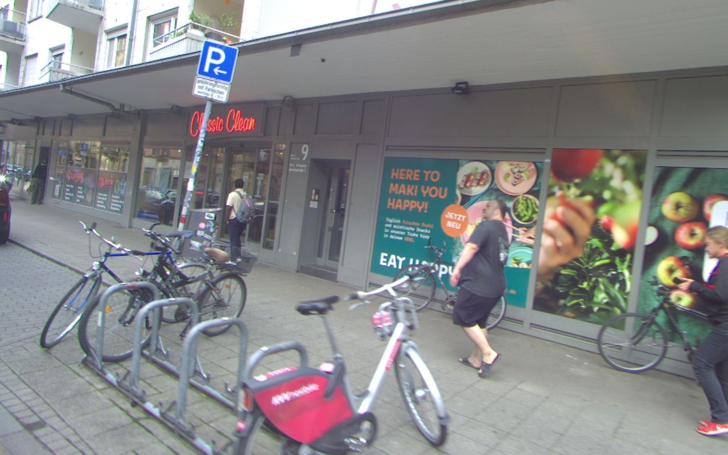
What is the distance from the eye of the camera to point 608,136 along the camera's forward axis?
18.0 feet

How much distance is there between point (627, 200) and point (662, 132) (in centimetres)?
85

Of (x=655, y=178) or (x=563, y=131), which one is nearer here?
(x=655, y=178)

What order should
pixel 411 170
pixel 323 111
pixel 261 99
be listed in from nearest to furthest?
pixel 411 170 < pixel 323 111 < pixel 261 99

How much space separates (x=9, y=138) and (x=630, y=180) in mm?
26277

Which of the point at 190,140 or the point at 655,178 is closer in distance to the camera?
the point at 655,178

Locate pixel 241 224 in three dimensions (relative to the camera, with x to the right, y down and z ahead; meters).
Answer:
(-2.40, -0.05, 9.03)

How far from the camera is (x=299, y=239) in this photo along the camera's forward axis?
900 cm

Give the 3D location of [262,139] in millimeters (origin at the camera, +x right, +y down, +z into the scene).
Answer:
(-2191, -1853, 9939)

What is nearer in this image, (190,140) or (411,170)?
(411,170)

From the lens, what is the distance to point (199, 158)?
12221 mm

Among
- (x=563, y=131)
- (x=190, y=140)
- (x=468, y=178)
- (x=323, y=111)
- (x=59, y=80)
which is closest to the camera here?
(x=563, y=131)

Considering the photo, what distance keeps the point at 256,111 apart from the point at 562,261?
23.4 ft

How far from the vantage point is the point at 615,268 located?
5373mm

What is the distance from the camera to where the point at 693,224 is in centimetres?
488

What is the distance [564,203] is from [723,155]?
1759 mm

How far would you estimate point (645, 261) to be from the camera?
516 centimetres

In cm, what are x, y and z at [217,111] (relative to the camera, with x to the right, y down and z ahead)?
(-353, -269, 1113)

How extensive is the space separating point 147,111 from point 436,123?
984cm

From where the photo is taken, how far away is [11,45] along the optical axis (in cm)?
2021

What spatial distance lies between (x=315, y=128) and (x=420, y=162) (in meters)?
2.62

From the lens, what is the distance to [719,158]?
15.6 feet

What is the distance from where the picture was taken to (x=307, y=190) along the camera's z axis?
8.98m
